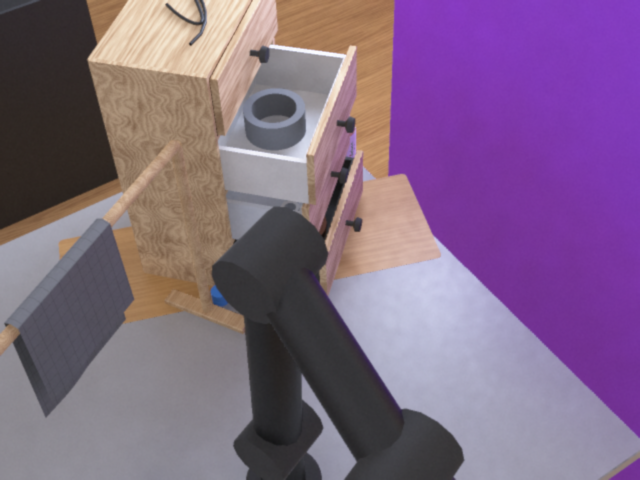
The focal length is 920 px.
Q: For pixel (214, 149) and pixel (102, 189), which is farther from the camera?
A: pixel (102, 189)
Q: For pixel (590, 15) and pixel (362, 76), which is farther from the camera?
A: pixel (362, 76)
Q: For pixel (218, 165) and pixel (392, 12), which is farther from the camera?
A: pixel (392, 12)
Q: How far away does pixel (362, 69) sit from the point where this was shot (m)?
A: about 3.34m
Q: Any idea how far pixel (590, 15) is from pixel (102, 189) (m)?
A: about 1.89m
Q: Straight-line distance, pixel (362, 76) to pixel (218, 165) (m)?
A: about 1.98m
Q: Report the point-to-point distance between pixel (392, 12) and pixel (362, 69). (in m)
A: about 0.38m
